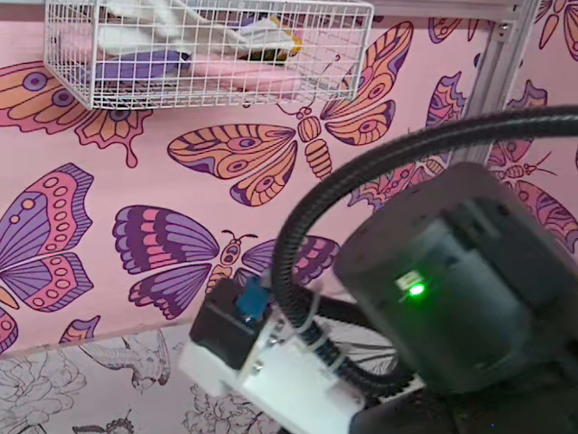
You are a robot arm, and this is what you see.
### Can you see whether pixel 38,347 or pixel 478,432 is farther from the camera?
Pixel 38,347

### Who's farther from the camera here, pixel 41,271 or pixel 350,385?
Pixel 41,271

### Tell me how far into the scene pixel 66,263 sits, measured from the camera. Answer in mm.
Approximately 653 mm

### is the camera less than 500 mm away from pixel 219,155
No

